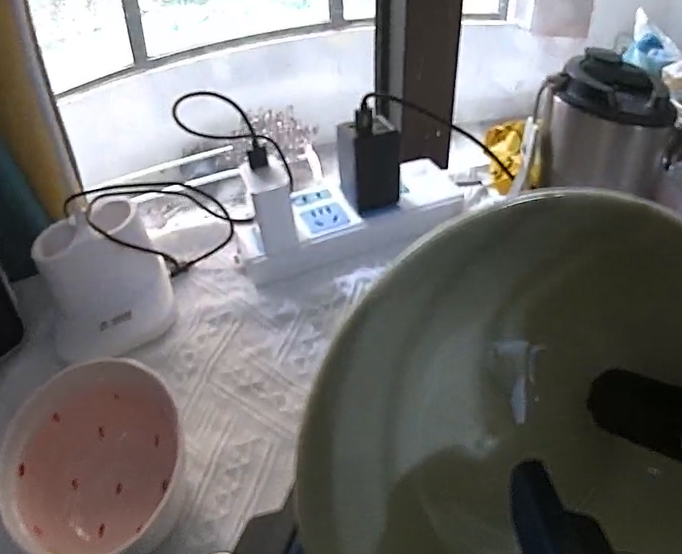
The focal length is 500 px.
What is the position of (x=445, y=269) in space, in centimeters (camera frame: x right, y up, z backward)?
(2.2, 0.2, -10.4)

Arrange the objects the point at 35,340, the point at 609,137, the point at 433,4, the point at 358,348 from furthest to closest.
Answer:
1. the point at 433,4
2. the point at 35,340
3. the point at 609,137
4. the point at 358,348

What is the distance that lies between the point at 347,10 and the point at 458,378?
5.554ft

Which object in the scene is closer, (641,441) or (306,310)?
(641,441)

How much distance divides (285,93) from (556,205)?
1622 millimetres

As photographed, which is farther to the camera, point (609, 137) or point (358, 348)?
point (609, 137)

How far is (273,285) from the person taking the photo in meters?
0.368

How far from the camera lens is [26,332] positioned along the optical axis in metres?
0.350

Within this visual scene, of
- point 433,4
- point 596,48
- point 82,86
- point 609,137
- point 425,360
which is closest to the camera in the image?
point 425,360

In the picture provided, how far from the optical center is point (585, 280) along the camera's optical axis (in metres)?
0.113

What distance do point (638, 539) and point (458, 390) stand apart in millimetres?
72

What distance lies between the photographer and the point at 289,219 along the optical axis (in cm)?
34.6

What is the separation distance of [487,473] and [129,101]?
5.317 ft

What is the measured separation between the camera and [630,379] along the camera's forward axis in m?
0.114

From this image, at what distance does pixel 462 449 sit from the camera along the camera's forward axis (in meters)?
0.128

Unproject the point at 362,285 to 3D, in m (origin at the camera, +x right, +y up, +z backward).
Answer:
(0.015, -0.006, -0.357)

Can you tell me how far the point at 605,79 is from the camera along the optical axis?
10.00 inches

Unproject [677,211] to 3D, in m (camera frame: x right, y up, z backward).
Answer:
(0.225, 0.054, -0.279)

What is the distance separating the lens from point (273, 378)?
1.005 feet

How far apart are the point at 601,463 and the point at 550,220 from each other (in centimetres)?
8.1

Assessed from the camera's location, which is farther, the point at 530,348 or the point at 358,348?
the point at 530,348

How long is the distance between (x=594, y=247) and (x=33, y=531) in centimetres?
27.1

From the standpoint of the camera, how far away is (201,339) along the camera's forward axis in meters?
0.335
